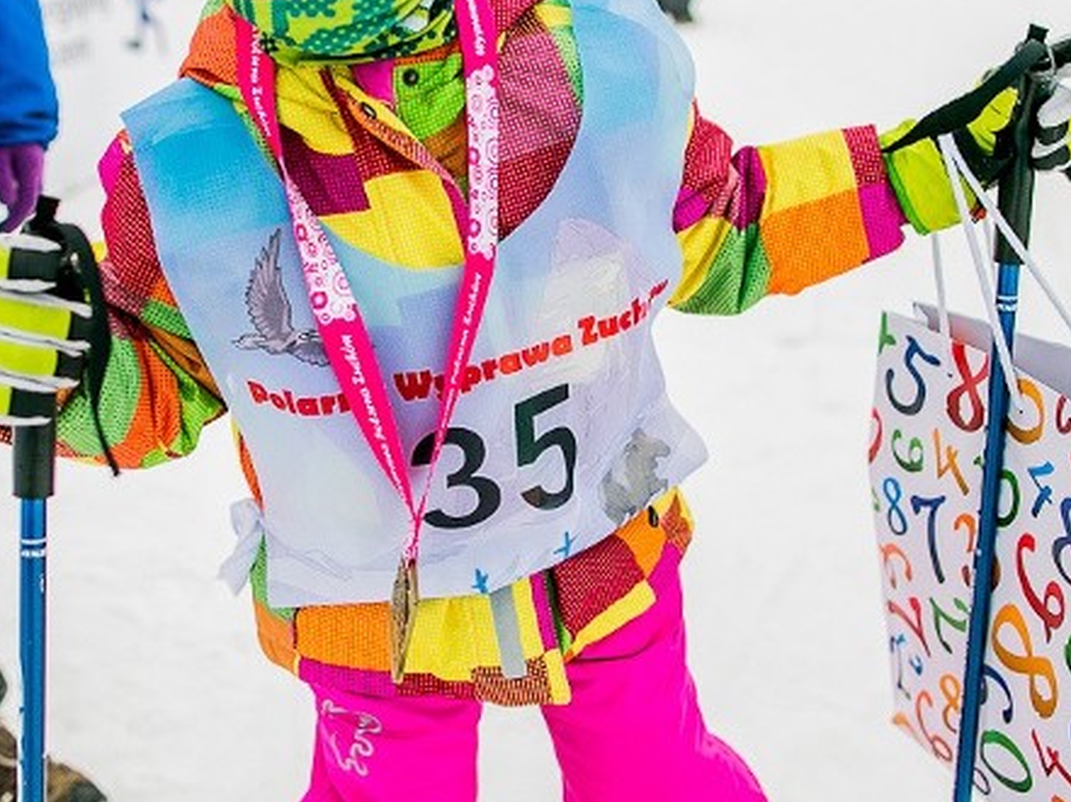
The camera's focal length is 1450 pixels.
Measured along its longest side, the ski pole grip at pixel x=42, y=433 is about 18.0 centimeters.
